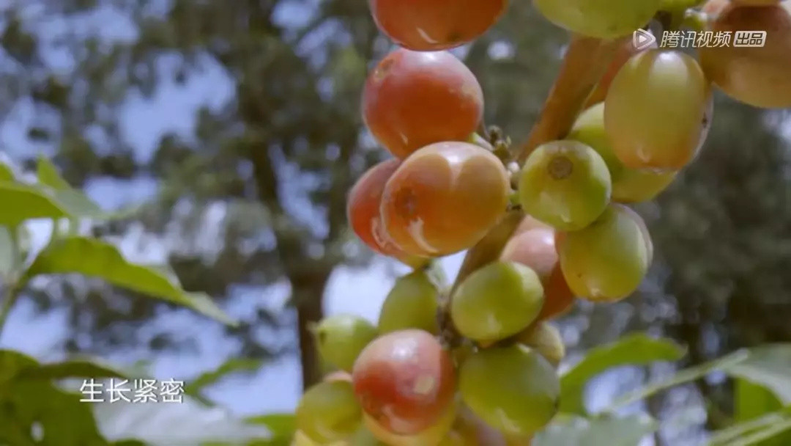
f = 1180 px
Not the length, the width: how wide is the coffee cherry at (444,199)? [metres] Number only.
0.012

Tell me the distance between the brown twig at (570,90) and the coffee cherry at (444,199). [metres] Number only.
0.021

